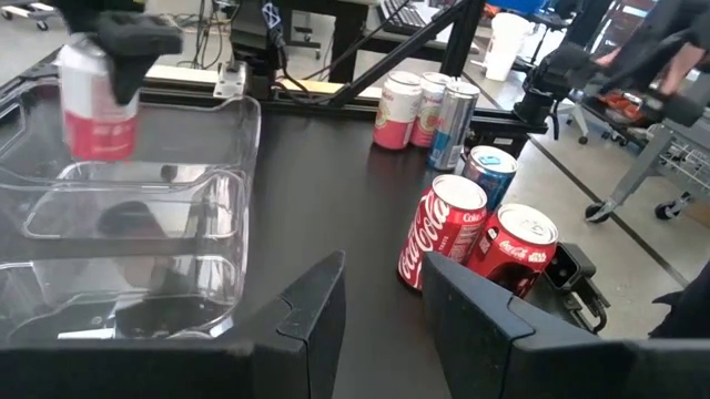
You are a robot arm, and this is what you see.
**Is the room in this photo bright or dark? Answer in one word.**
Bright

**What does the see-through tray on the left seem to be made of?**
Clear plastic

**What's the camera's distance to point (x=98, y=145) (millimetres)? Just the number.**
373

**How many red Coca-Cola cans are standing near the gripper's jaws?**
There are two red Coca-Cola cans.

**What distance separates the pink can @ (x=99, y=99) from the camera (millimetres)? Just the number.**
342

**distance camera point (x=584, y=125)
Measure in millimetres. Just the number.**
3244

